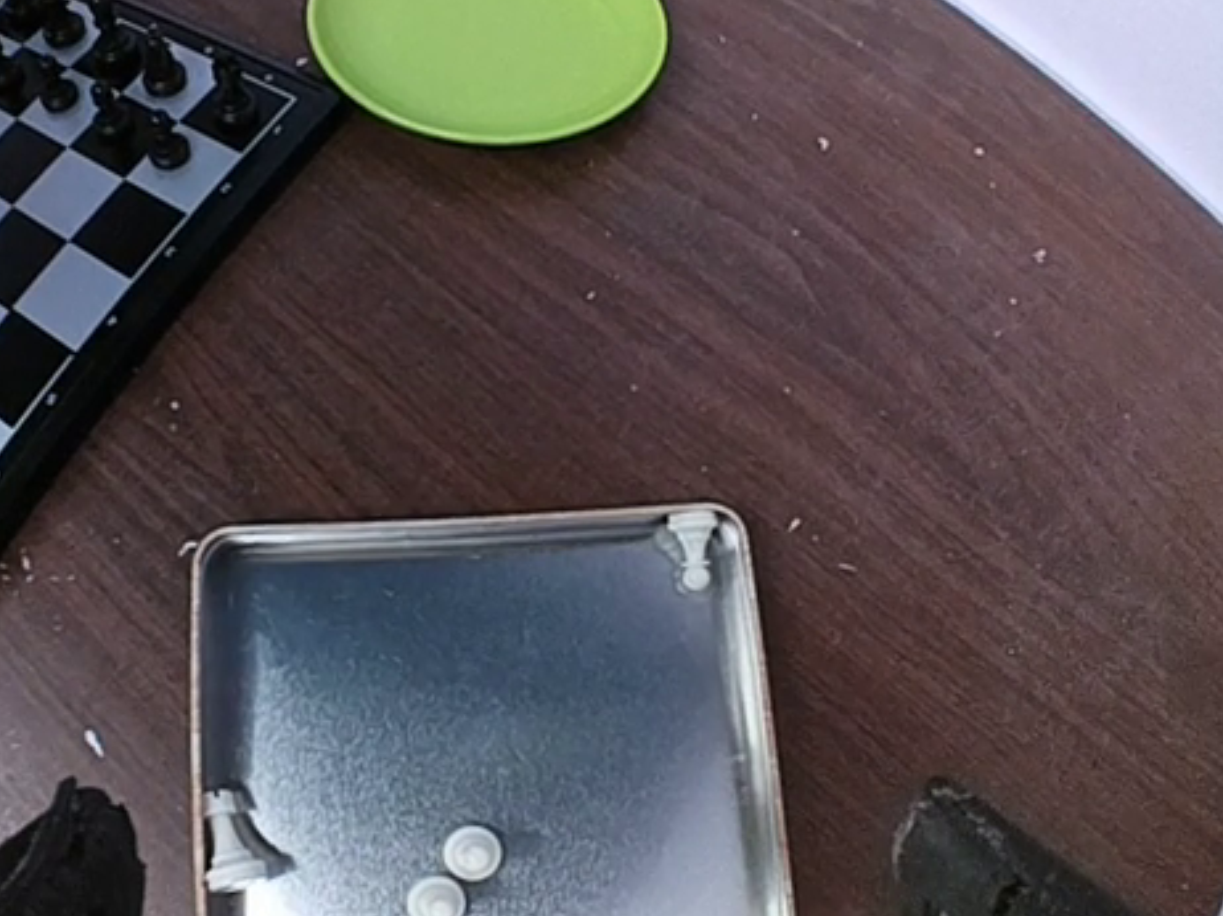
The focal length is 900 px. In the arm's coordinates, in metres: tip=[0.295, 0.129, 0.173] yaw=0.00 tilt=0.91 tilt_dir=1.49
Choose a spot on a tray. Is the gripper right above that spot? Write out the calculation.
Tray: pixel (549, 681)
Going straight down, the gripper lands at: (457, 828)
Error right in the picture: about 0.027 m
Error up in the picture: about 0.043 m
Picture right, in the arm's axes = (cos(yaw), sin(yaw)) = (cos(0.00), sin(0.00)) = (1.000, 0.000)
Picture up, in the arm's axes = (-sin(yaw), cos(yaw)) = (0.000, 1.000)
Move = error right * picture right + error up * picture up = 0.027 * (1.000, 0.000) + 0.043 * (0.000, 1.000) = (0.027, 0.043) m
Target = tip + move = (0.295, 0.129) + (0.027, 0.043) = (0.322, 0.172) m
Distance to move = sqrt(0.027^2 + 0.043^2) = 0.051 m
Lined up (within 0.02 m)? 0.051 >= 0.02, so no
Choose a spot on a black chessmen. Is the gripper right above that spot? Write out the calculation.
Black chessmen: pixel (160, 72)
Going straight down, the gripper lands at: (457, 828)
Error right in the picture: about -0.120 m
Error up in the picture: about 0.258 m
Picture right, in the arm's axes = (cos(yaw), sin(yaw)) = (cos(0.00), sin(0.00)) = (1.000, 0.000)
Picture up, in the arm's axes = (-sin(yaw), cos(yaw)) = (0.000, 1.000)
Move = error right * picture right + error up * picture up = -0.120 * (1.000, 0.000) + 0.258 * (0.000, 1.000) = (-0.120, 0.258) m
Target = tip + move = (0.295, 0.129) + (-0.120, 0.258) = (0.175, 0.387) m
Distance to move = sqrt((-0.120)^2 + 0.258^2) = 0.285 m
Lined up (within 0.02 m)? 0.285 >= 0.02, so no
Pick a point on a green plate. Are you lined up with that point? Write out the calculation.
Green plate: pixel (491, 25)
Going straight down, the gripper lands at: (457, 828)
Error right in the picture: about 0.010 m
Error up in the picture: about 0.307 m
Picture right, in the arm's axes = (cos(yaw), sin(yaw)) = (cos(0.00), sin(0.00)) = (1.000, 0.000)
Picture up, in the arm's axes = (-sin(yaw), cos(yaw)) = (0.000, 1.000)
Move = error right * picture right + error up * picture up = 0.010 * (1.000, 0.000) + 0.307 * (0.000, 1.000) = (0.010, 0.307) m
Target = tip + move = (0.295, 0.129) + (0.010, 0.307) = (0.305, 0.436) m
Distance to move = sqrt(0.010^2 + 0.307^2) = 0.307 m
Lined up (within 0.02 m)? 0.307 >= 0.02, so no
